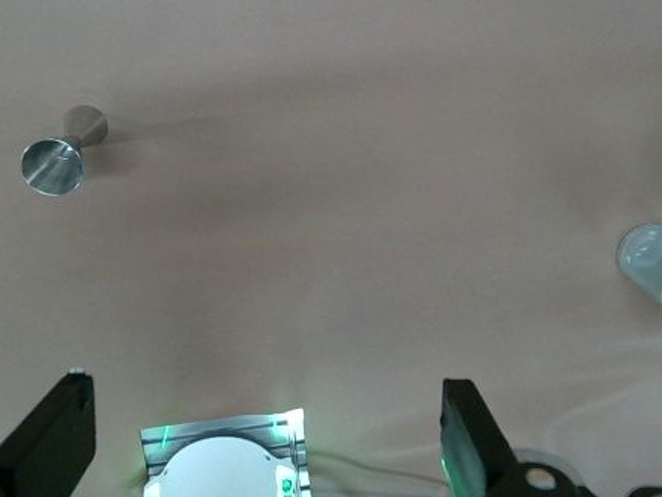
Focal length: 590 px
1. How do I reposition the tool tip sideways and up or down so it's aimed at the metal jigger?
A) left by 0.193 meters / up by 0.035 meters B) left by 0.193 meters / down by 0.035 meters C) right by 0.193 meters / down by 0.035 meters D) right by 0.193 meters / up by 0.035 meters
A
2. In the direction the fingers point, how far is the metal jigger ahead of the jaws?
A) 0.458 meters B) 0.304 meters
B
